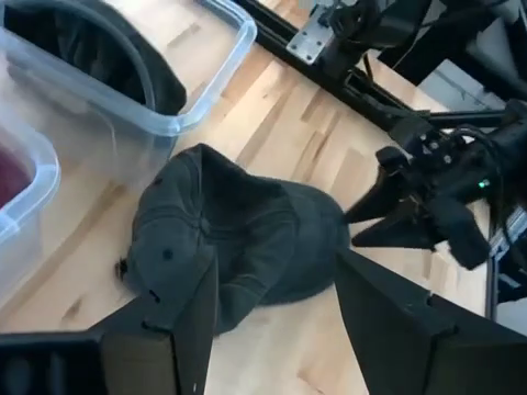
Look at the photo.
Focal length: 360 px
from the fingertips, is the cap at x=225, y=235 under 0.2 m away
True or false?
false
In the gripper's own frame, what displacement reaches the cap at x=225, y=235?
0.037 m to the left, 0.115 m down, 0.262 m forward
